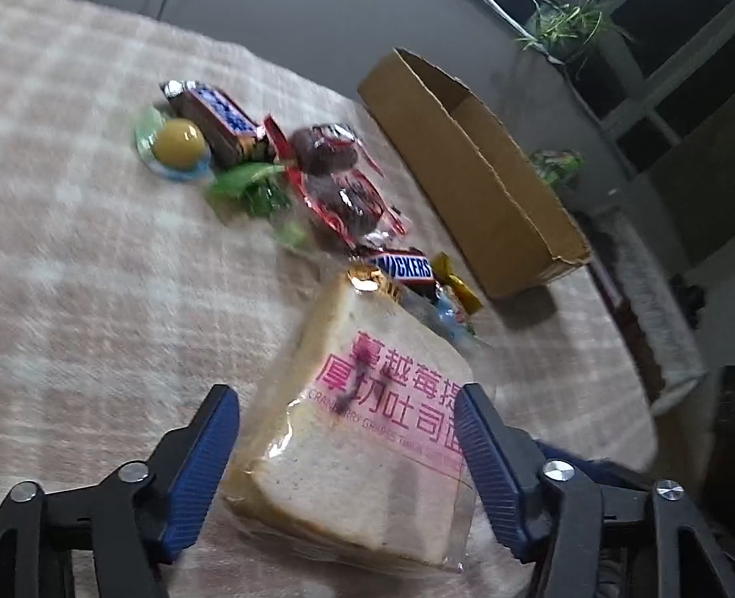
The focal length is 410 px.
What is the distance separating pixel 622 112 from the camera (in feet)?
5.811

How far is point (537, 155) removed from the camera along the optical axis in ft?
3.183

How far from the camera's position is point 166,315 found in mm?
134

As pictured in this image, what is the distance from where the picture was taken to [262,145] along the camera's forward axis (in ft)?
0.643

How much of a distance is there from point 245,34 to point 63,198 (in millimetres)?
613

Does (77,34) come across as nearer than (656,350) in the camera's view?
Yes

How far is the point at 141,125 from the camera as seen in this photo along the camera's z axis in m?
0.170

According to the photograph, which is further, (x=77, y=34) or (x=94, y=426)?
(x=77, y=34)

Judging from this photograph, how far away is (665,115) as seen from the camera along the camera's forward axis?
164.8cm

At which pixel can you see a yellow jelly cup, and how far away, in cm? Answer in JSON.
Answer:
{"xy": [178, 143], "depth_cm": 16.8}

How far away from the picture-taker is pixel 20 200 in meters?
0.111

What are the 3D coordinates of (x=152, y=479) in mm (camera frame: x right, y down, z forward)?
(-43, 37, 68)

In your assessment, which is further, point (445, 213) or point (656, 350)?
point (656, 350)

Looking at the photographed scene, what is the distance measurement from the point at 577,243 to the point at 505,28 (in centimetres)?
55.2

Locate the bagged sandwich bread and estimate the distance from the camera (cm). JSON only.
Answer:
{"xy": [357, 441], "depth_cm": 12.5}

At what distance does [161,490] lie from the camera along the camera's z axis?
6.7 cm

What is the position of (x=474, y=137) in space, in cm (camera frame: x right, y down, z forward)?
(13.0, -19.1, 44.7)

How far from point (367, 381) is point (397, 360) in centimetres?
1.6

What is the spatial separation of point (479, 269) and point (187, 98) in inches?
9.15
